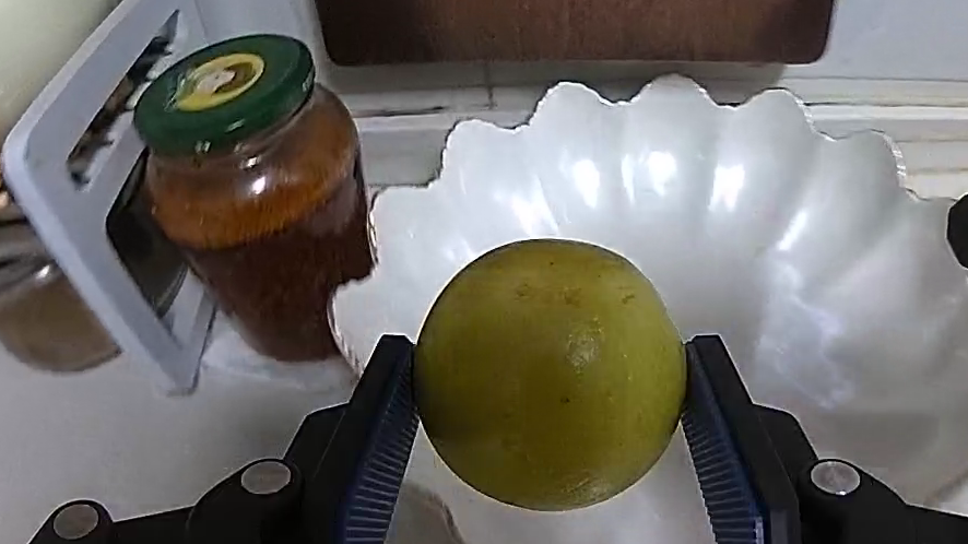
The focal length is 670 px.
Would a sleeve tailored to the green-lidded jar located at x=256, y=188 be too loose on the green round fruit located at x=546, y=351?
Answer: Yes.
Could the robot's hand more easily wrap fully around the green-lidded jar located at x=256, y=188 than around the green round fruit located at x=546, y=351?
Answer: No.
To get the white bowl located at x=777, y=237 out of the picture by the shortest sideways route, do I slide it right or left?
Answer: Right.
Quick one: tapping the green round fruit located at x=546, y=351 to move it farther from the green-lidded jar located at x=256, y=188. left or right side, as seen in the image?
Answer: Left.
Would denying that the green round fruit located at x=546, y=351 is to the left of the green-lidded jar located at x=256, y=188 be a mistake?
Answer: No.
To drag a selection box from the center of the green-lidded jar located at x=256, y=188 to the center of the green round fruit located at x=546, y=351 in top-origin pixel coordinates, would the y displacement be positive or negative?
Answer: Positive.
